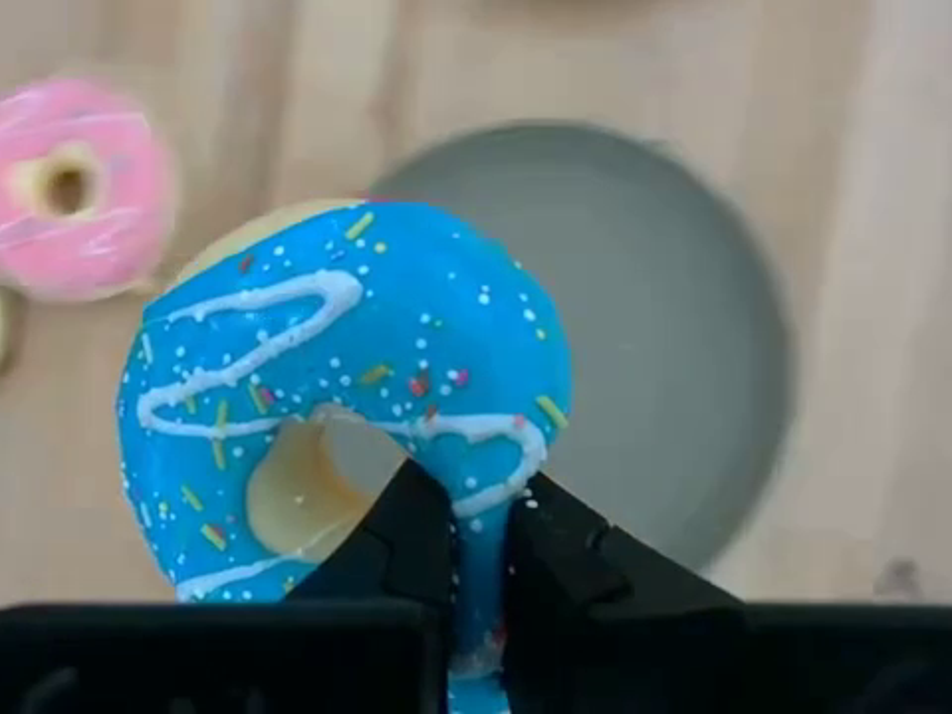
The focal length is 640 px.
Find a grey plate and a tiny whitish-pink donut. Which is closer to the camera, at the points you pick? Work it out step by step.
Grey plate: at (623, 235), depth ≈ 25.8 cm
Tiny whitish-pink donut: at (76, 256), depth ≈ 22.8 cm
Depths: 22.8 < 25.8
Answer: tiny whitish-pink donut
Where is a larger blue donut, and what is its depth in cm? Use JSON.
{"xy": [377, 314], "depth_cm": 8.4}
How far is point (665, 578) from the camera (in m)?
0.06
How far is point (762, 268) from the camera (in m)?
0.26
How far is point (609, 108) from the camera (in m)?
0.26
